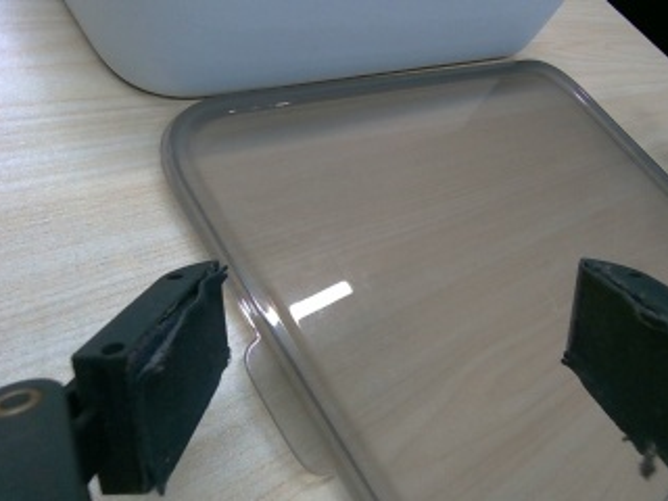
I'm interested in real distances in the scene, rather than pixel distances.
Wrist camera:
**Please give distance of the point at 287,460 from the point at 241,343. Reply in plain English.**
~4 centimeters

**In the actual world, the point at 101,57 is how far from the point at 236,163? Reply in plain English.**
I'd say 7 centimeters.

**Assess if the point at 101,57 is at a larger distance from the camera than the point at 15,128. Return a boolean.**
true

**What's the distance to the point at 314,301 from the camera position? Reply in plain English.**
Depth: 16 centimeters.

